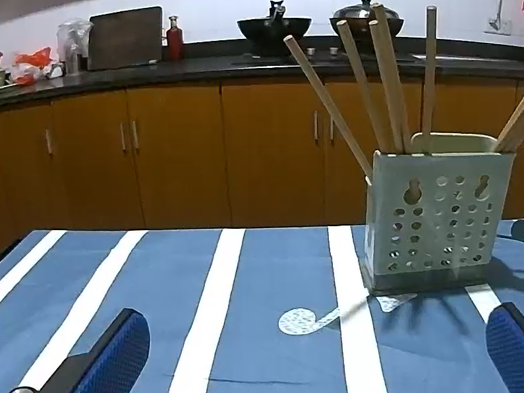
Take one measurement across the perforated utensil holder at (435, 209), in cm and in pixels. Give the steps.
Real size ~ 15.6 cm
Edge pixels: (430, 289), (444, 134)
Size in pixels = sqrt((444 - 430)**2 + (289 - 134)**2) = 156 px
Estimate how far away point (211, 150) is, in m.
1.521
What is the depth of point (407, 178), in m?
0.338
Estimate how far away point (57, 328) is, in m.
0.312
